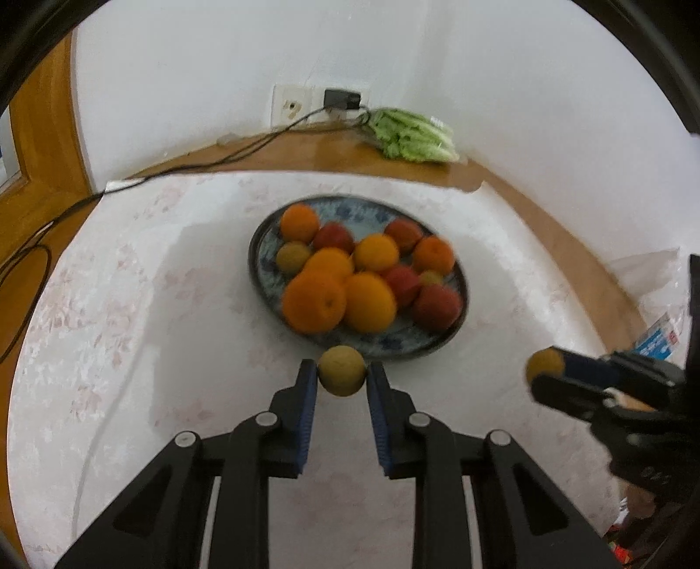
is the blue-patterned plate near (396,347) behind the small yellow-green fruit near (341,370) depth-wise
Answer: Yes.
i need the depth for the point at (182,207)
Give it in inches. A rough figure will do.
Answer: Roughly 9in.
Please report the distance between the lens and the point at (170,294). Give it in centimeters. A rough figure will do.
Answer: Roughly 17cm.
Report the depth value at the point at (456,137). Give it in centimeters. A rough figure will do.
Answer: Roughly 56cm.
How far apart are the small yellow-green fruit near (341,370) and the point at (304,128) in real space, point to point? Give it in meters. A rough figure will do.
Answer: Roughly 0.51m.
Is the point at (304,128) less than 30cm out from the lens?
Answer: No.
